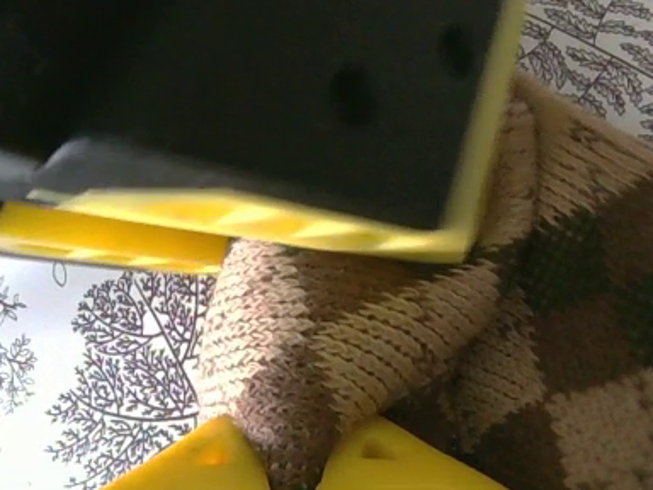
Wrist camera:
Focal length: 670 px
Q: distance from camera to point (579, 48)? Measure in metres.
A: The depth is 0.124 metres.
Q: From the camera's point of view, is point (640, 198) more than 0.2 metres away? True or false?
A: false
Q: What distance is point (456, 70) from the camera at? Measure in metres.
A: It's roughly 0.067 metres from the lens.
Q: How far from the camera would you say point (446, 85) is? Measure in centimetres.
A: Somewhere near 6.5 centimetres.
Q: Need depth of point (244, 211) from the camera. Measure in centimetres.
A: It's roughly 5.5 centimetres from the lens.
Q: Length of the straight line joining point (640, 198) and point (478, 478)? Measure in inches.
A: It comes to 1.9 inches.
